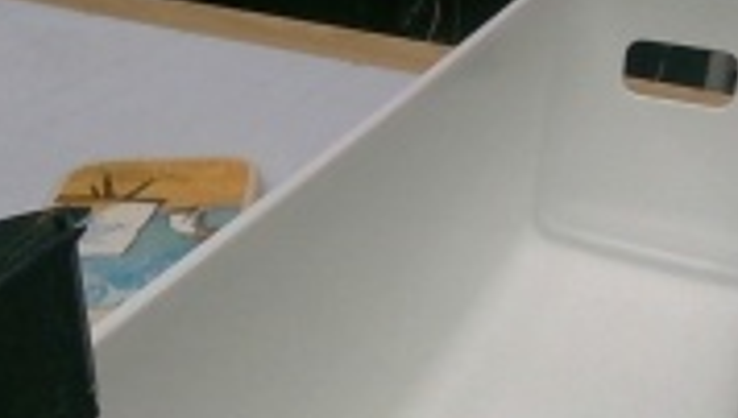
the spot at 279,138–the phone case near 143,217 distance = 10.4 cm
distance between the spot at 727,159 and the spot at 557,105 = 6.4 cm
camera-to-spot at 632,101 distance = 31.9 cm
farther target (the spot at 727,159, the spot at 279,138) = The spot at 279,138
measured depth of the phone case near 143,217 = 34.1 cm
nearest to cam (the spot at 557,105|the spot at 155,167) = The spot at 557,105
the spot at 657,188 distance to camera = 32.5 cm
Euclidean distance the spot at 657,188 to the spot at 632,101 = 3.4 cm
